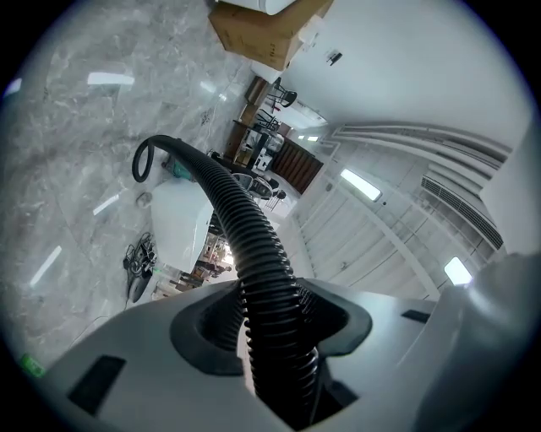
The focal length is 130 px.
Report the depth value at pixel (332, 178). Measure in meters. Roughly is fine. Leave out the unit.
3.3

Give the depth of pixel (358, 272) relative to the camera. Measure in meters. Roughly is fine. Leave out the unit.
1.7

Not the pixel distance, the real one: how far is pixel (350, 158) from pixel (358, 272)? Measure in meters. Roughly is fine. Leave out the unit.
2.7

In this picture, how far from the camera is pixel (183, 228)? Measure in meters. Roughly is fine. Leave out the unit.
1.2

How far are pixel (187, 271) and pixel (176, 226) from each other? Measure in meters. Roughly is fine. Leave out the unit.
1.1

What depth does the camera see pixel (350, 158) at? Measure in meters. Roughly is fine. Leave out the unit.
2.8

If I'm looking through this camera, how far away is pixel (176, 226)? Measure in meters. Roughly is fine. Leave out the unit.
1.2

